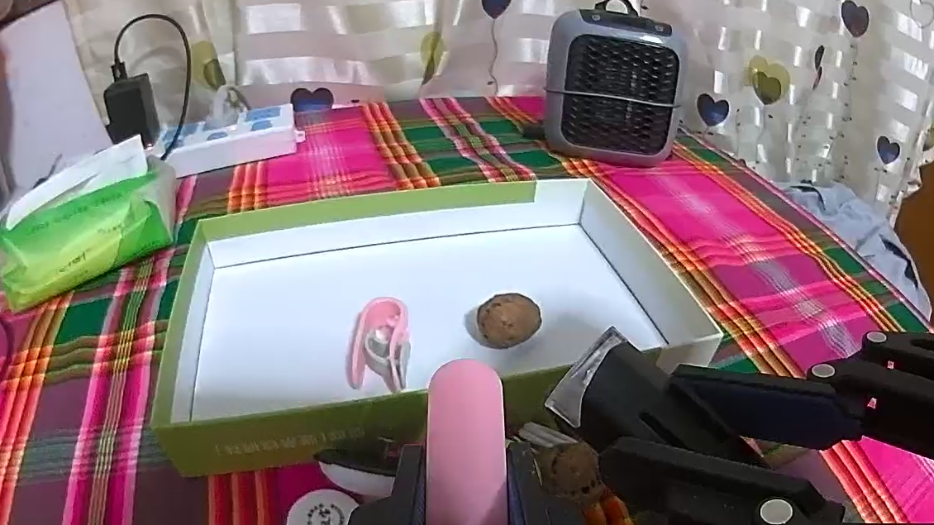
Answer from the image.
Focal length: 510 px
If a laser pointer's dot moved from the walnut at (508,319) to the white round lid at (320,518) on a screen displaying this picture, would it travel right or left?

Left.

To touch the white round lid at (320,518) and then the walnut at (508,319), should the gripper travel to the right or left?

Right.

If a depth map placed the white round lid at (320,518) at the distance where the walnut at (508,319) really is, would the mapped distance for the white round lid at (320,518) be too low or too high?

Too high.

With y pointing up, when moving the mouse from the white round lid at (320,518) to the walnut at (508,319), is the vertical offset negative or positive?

Positive.

